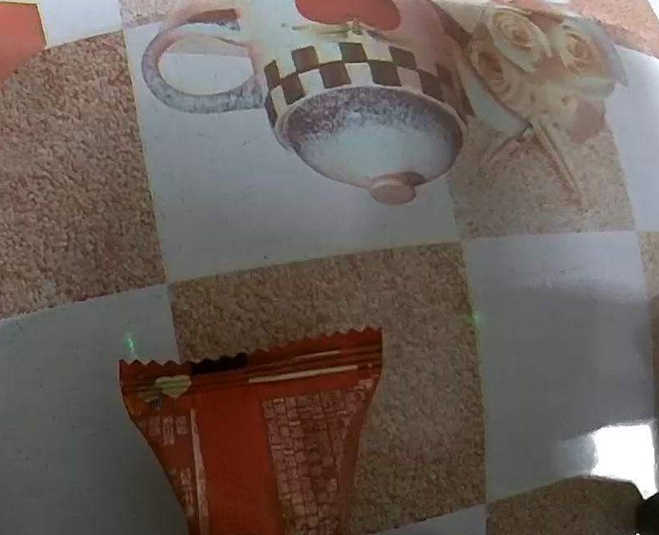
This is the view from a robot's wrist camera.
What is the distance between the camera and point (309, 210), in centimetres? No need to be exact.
approx. 10 centimetres
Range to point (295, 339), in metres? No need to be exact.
approx. 0.10 metres
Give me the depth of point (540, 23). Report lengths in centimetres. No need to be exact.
approx. 12 centimetres
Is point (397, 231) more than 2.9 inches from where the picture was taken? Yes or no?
yes
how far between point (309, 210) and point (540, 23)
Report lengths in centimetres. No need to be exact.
approx. 9 centimetres
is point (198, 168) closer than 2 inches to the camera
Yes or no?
no
